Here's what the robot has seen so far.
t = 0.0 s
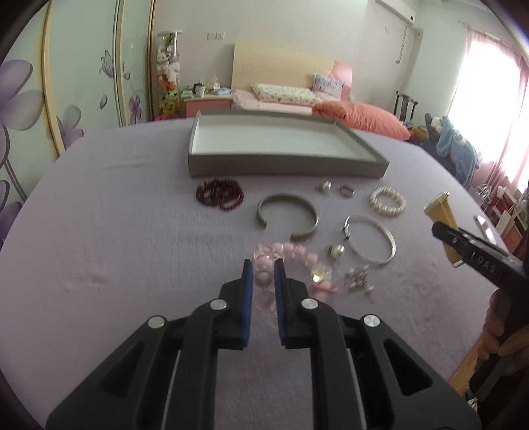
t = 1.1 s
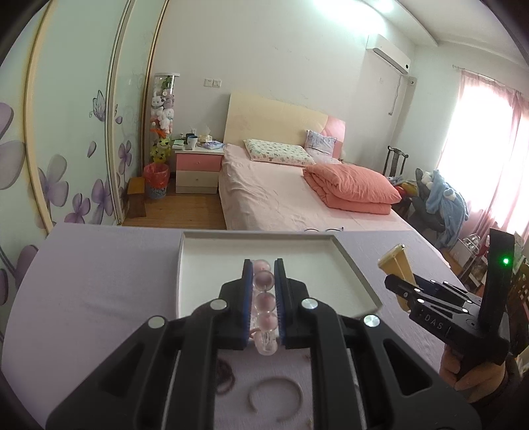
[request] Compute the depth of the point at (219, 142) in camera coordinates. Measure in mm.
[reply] 1952 mm.
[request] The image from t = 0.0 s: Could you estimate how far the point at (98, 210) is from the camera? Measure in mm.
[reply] 187 mm.
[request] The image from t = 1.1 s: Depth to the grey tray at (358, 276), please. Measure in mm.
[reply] 351 mm.
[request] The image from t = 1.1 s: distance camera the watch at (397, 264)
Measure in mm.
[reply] 195 mm.
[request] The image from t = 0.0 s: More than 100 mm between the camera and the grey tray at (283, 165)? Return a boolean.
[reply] True
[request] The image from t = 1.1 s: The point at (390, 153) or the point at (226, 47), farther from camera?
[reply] The point at (390, 153).
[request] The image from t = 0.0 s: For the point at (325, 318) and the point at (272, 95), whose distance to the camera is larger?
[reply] The point at (272, 95).
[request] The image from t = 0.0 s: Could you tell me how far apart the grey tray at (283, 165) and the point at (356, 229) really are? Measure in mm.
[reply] 127 mm.
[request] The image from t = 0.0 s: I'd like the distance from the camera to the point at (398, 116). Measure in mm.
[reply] 2129 mm.
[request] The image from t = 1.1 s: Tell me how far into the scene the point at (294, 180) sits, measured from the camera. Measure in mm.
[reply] 1620 mm.
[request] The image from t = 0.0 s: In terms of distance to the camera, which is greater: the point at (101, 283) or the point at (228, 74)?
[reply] The point at (228, 74).
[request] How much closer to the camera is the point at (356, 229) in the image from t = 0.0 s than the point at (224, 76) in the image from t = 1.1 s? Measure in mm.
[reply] 1478 mm.
